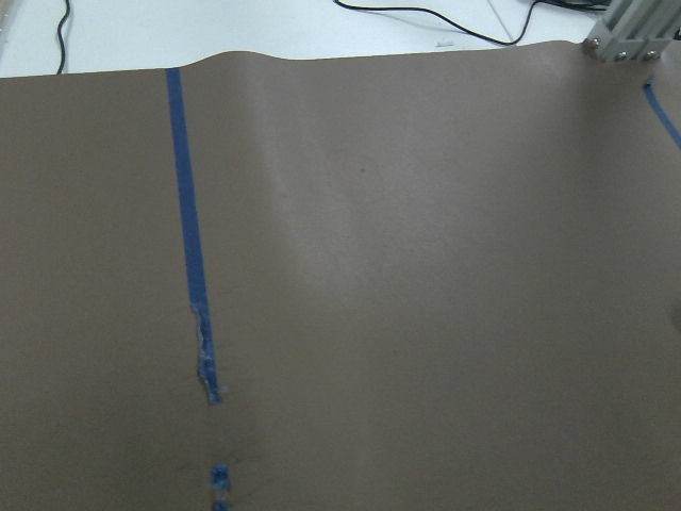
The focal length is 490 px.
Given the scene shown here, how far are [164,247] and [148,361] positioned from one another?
71mm

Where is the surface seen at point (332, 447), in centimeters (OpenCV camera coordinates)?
(-0.4, 9.9, 25.8)

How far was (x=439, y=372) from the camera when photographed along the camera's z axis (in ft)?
0.936

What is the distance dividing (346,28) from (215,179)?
35.6 centimetres

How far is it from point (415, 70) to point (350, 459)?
30.6 cm

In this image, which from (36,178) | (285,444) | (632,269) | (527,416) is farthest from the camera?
(632,269)

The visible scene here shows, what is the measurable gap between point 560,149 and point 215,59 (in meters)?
0.277

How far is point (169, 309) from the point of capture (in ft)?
0.927

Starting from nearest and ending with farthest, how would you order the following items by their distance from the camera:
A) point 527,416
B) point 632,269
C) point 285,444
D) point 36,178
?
point 285,444 → point 527,416 → point 36,178 → point 632,269

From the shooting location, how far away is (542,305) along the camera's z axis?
0.316m

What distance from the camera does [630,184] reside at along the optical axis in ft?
1.241

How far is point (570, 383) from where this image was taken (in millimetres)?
292

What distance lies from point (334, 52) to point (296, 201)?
31.1 cm

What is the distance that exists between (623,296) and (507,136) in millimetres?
145

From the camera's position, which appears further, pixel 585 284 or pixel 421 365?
pixel 585 284

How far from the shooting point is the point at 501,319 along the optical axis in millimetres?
307

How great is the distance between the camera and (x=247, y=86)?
1.228ft

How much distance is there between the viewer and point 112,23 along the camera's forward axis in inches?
21.32

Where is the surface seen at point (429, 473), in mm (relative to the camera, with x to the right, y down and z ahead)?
(46, 112, 258)

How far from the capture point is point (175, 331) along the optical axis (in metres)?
0.277

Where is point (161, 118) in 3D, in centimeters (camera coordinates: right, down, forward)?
(-12.7, -9.9, 34.9)

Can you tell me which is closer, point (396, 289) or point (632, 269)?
point (396, 289)

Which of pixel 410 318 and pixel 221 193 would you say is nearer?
pixel 410 318
